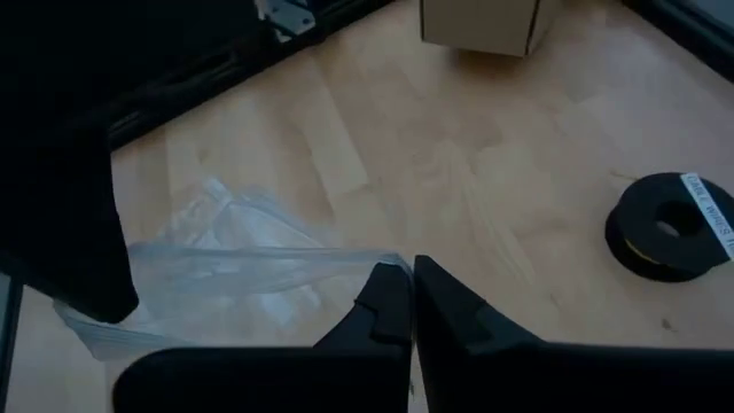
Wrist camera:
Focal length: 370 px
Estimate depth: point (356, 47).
439 mm

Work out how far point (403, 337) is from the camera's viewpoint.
61 mm

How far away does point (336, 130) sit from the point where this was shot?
390 mm

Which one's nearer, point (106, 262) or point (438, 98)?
point (106, 262)

